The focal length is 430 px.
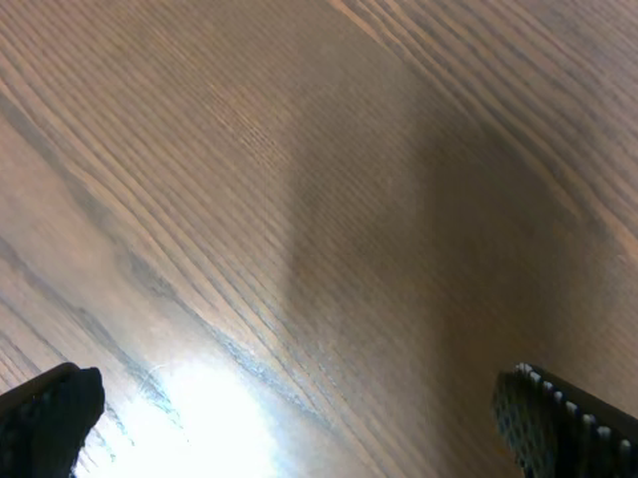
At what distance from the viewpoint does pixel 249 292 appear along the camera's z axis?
245 millimetres

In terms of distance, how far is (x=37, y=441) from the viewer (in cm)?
7.7

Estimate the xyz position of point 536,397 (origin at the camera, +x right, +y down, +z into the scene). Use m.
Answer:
(0.043, 0.032, 0.088)

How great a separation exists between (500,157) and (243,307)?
0.177m

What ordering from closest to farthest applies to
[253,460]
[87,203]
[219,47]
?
[253,460] → [87,203] → [219,47]

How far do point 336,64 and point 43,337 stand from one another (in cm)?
23.9

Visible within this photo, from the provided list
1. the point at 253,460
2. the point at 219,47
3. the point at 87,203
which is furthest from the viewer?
the point at 219,47

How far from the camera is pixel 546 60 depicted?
0.278 meters

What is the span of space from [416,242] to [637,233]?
0.131 m

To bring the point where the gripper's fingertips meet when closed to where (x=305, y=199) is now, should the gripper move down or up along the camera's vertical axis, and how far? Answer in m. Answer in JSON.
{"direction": "up", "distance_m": 0.057}

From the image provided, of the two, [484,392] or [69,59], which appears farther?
[69,59]

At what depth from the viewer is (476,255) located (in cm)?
25.4

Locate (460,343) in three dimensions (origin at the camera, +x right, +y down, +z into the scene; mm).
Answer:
(79, 58, 245)

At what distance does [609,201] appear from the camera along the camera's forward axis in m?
0.263

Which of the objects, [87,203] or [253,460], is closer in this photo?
[253,460]

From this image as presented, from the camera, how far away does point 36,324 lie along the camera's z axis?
238 mm

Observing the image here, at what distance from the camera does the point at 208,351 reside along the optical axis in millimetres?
239

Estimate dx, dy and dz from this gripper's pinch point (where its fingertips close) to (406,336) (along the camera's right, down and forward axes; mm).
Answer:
(54, 21, 149)

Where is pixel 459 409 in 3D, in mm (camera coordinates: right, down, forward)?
(76, 94, 239)

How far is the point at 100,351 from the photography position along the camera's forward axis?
0.776 ft

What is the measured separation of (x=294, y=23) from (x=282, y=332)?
194 millimetres

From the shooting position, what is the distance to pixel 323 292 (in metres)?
0.247

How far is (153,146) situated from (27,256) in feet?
0.321

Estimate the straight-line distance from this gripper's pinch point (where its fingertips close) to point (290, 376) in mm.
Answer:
150

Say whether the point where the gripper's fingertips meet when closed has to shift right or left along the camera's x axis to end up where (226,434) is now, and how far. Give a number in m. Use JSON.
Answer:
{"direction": "left", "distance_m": 0.045}

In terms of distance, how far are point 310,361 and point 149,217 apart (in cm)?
12.6
